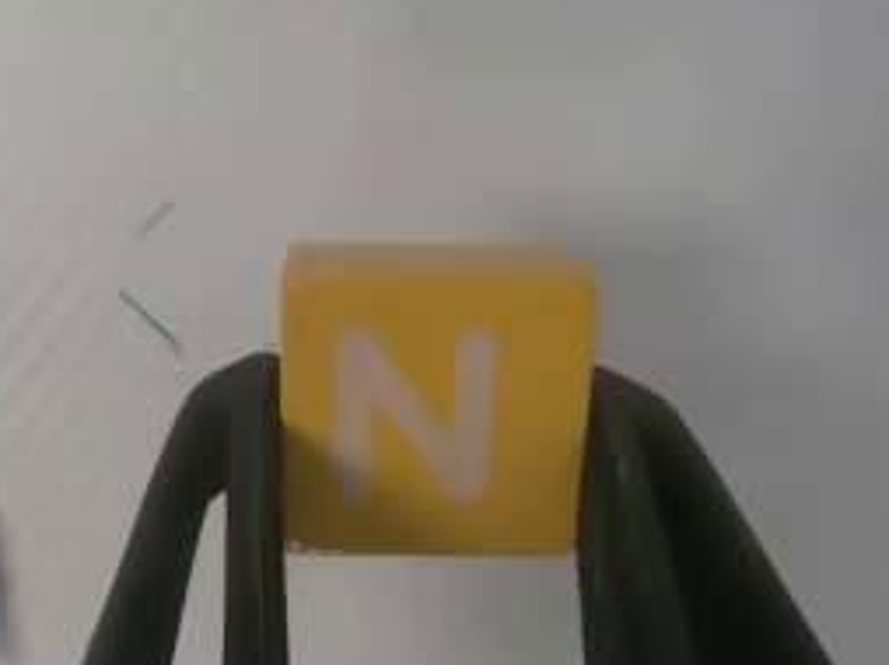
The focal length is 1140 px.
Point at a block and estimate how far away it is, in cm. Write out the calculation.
Pixel: (439, 334)
Edges: (285, 399), (586, 399)
Span in pixels = 586 - 285 = 301 px
Actual span ≈ 2.9 cm
Distance = focal length · actual span / span in pixels = 1140 · 2.9 / 301 = 11.0 cm
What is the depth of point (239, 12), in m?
0.159
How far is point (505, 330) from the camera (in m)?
0.106
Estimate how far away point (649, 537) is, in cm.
9.3
